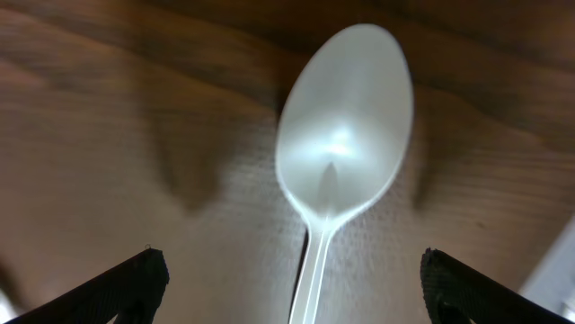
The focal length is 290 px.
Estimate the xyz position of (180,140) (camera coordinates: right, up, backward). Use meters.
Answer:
(-0.037, 0.007, -0.097)

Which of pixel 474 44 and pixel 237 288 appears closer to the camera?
pixel 474 44

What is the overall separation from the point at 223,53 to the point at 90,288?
2.72 inches

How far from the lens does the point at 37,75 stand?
8.9 cm

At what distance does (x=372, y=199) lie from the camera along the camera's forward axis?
0.093 meters

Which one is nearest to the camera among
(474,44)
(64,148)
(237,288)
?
(474,44)

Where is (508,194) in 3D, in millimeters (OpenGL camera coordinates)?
(77, -11, -101)

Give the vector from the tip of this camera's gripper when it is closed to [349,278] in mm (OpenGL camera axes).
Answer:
(26, -15, -27)

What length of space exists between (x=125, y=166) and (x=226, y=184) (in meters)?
0.036

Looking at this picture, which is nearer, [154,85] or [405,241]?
[154,85]

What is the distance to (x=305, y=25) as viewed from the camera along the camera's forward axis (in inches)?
3.14

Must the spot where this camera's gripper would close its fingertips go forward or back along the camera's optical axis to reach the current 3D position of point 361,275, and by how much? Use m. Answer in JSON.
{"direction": "forward", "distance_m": 0.026}

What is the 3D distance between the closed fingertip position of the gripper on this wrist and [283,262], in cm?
2.5

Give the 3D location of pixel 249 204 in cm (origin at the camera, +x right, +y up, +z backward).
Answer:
(-1.5, -1.5, -10.7)

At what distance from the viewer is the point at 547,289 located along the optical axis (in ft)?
0.368

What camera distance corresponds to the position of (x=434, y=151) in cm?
9.5

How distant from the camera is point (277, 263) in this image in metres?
0.120

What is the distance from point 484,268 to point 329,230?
0.069 metres

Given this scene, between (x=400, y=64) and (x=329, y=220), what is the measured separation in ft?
0.173

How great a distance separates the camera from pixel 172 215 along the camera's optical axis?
11.1 centimetres

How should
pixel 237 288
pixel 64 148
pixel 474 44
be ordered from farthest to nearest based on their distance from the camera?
pixel 237 288, pixel 64 148, pixel 474 44

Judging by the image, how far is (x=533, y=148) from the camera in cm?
9.3

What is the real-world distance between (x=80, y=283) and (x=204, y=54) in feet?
0.395

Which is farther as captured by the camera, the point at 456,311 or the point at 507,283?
the point at 507,283

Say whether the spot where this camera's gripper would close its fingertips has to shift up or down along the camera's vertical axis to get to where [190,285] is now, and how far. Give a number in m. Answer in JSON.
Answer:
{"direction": "down", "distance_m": 0.021}

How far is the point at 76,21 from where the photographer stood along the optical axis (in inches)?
3.21
